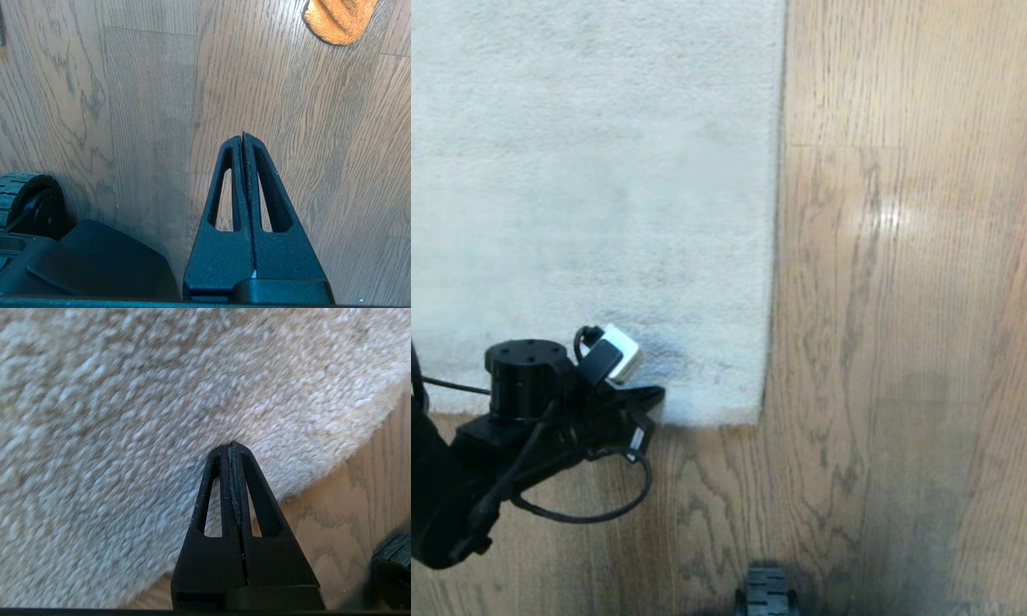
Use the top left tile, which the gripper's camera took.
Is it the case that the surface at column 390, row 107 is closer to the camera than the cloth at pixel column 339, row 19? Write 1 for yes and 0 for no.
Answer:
0
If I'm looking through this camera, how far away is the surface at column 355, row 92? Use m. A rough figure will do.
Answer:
0.39 meters.
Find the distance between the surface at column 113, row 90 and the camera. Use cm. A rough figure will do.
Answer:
42 centimeters.
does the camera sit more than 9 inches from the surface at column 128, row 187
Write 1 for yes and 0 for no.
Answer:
1
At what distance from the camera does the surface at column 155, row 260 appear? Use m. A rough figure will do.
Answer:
0.49 meters.
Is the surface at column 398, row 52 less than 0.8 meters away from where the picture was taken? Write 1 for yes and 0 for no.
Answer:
1
